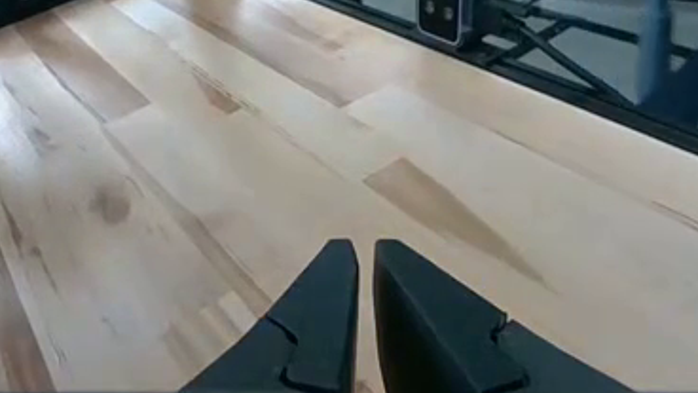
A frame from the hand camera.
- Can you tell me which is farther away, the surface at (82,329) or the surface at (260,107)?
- The surface at (260,107), I'd say.
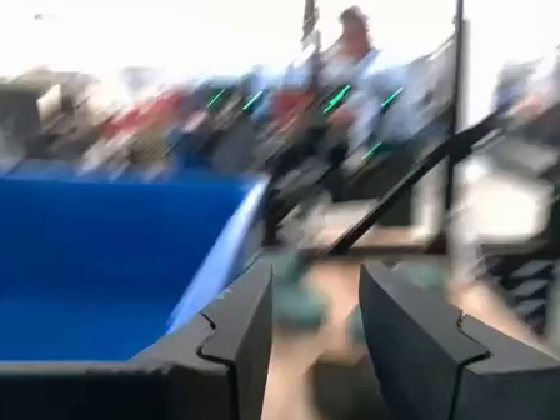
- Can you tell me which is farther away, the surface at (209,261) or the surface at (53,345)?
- The surface at (53,345), I'd say.
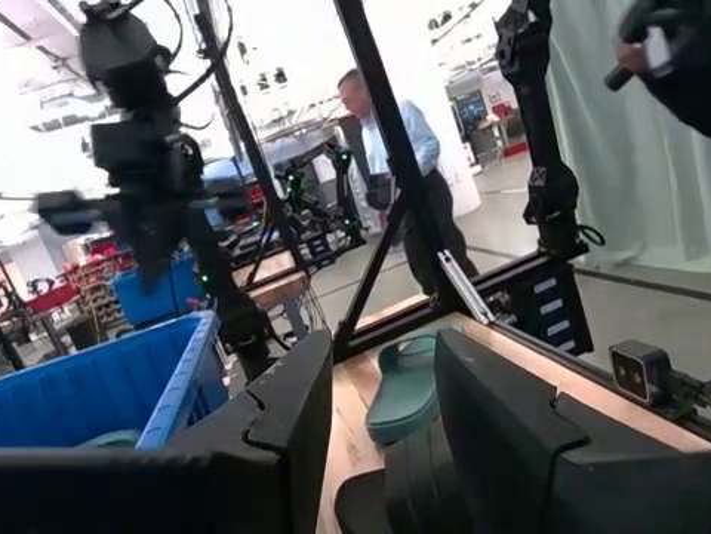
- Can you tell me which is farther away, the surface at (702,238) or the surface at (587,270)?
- The surface at (587,270), I'd say.
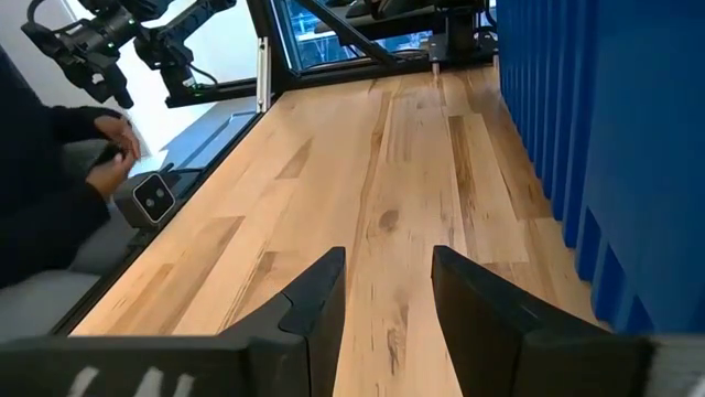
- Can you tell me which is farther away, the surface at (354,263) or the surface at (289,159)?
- The surface at (289,159), I'd say.
